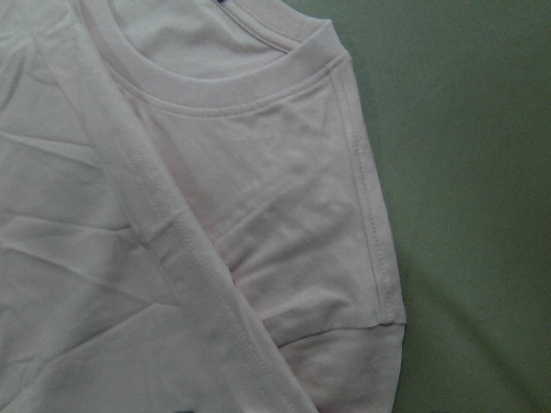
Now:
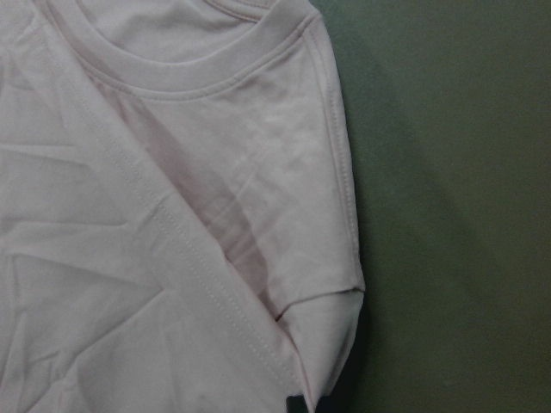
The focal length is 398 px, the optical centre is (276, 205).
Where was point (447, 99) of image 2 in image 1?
out of view
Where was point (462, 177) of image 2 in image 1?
out of view
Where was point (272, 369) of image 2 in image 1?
out of view
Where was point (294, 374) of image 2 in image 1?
out of view
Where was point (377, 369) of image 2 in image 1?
out of view
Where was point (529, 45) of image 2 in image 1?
out of view
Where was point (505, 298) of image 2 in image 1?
out of view
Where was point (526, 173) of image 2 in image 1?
out of view
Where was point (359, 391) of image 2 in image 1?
out of view
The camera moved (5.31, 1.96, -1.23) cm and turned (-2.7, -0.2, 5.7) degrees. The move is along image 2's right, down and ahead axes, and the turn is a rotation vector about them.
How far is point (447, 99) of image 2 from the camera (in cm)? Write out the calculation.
Match in image 1: out of view, so can't triangulate
Depth by eye: about 19.5 cm
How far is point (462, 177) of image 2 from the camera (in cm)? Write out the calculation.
Match in image 1: out of view, so can't triangulate
Depth by eye: about 19.1 cm
